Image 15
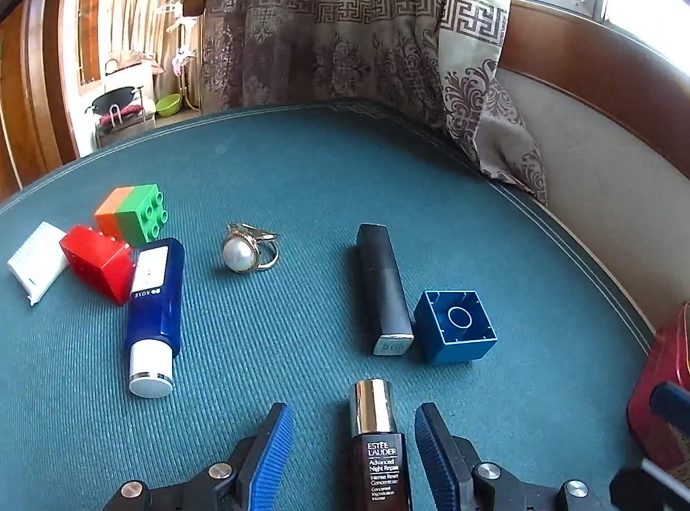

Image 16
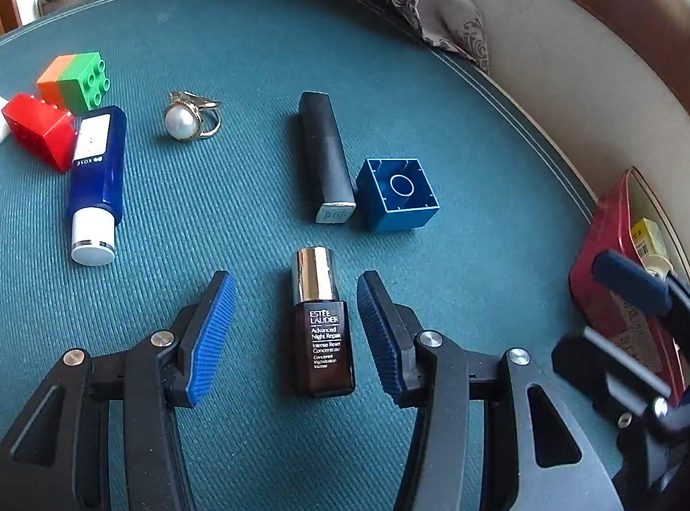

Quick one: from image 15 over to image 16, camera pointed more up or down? Down.
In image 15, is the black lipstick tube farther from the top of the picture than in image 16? Yes.
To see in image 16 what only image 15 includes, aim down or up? Up.
